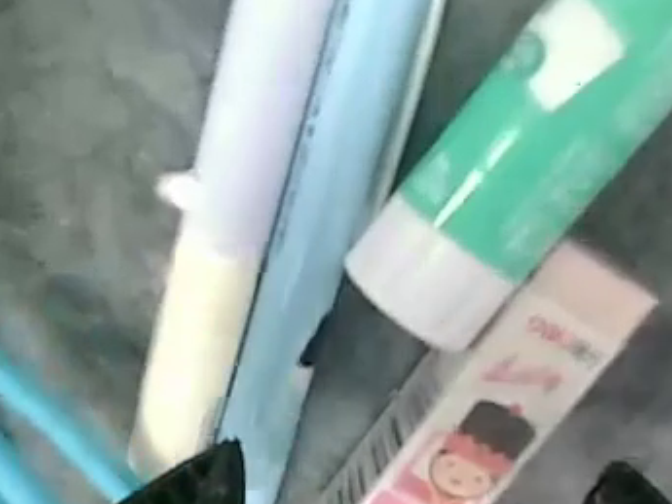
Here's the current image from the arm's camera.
The light blue pen at (339, 240) is how far from the camera? Answer in a sentence.
=> Along the camera's viewing axis, the light blue pen at (339, 240) is 0.121 metres out.
Can you estimate how far the pink eraser at (485, 432) is from the green glue stick at (593, 84)? Answer in a sentence.
=> Taking depth into account, the green glue stick at (593, 84) and the pink eraser at (485, 432) are 0.048 metres apart.
Under 0.08 metres from the camera, the pale pen at (263, 123)? (Y/N)
=> N
please estimate depth for the green glue stick at (593, 84)
Answer in a sentence.
=> The scene depth at the green glue stick at (593, 84) is 0.103 metres.
